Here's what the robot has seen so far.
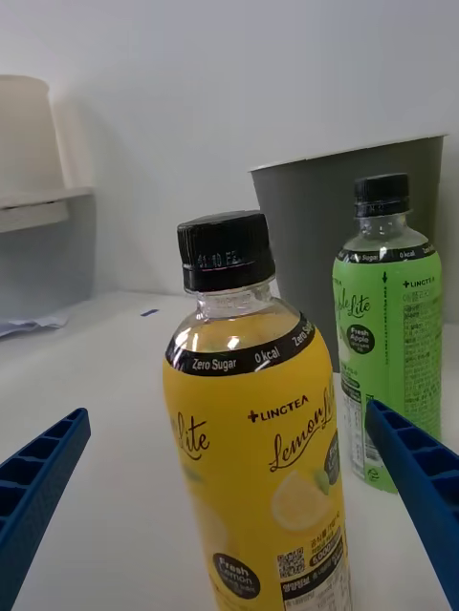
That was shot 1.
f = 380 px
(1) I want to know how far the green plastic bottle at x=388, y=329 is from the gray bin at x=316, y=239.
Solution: 17.6 cm
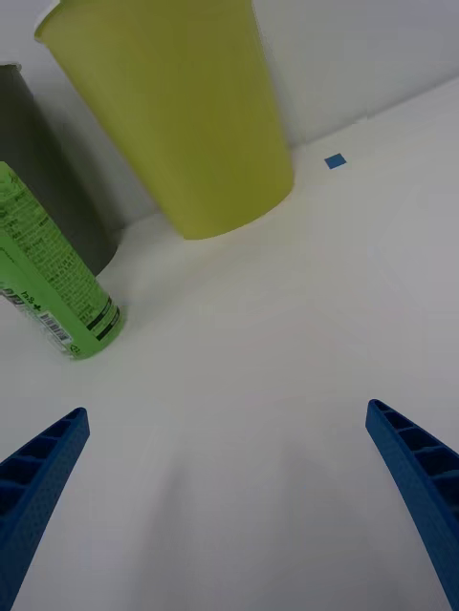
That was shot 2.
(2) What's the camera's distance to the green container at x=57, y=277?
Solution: 28.5 cm
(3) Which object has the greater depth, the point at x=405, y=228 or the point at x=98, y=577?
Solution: the point at x=405, y=228
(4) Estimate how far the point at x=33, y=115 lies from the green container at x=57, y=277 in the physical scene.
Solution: 23.3 cm
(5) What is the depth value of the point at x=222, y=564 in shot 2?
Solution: 15.4 cm
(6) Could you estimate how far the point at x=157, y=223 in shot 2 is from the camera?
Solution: 52.6 cm
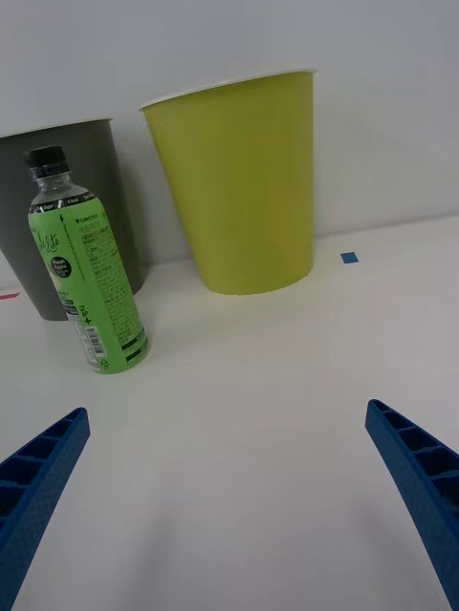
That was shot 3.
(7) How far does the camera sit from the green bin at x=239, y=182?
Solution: 40.1 cm
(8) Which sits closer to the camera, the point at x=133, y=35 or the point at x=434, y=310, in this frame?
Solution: the point at x=434, y=310
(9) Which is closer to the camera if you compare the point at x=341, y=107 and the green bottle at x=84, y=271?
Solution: the green bottle at x=84, y=271
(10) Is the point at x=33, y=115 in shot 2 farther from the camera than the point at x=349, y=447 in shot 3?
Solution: yes
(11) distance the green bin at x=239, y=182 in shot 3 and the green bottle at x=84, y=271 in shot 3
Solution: 18.9 cm
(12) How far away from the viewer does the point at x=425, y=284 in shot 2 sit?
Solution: 22.7 cm
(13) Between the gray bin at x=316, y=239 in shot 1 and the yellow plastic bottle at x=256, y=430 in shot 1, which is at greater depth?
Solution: the gray bin
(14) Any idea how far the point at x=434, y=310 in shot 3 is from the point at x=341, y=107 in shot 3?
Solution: 32.5 cm
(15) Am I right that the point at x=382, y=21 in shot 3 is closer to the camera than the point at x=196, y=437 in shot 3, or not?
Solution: no
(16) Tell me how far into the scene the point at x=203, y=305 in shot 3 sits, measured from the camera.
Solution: 46.4 cm
